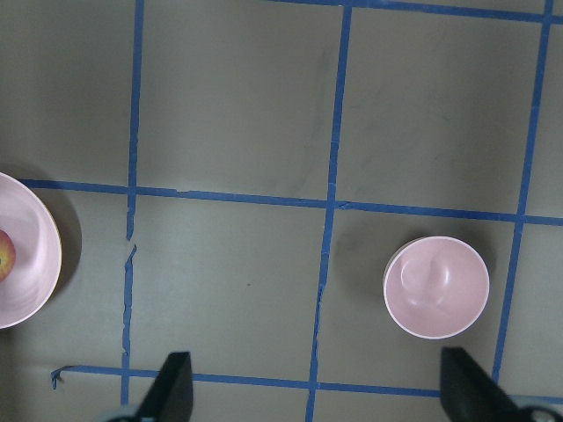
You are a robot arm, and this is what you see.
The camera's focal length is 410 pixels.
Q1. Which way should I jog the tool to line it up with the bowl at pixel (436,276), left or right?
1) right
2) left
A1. 1) right

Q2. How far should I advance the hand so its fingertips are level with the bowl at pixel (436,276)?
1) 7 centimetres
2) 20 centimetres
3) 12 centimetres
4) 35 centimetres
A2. 4) 35 centimetres

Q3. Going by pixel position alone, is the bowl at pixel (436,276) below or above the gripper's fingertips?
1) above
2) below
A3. 1) above

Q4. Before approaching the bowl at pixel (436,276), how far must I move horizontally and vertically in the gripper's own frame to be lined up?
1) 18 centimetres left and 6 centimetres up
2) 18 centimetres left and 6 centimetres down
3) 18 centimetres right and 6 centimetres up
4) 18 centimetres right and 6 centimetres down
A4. 4) 18 centimetres right and 6 centimetres down

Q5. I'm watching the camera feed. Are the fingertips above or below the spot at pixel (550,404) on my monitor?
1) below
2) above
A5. 2) above

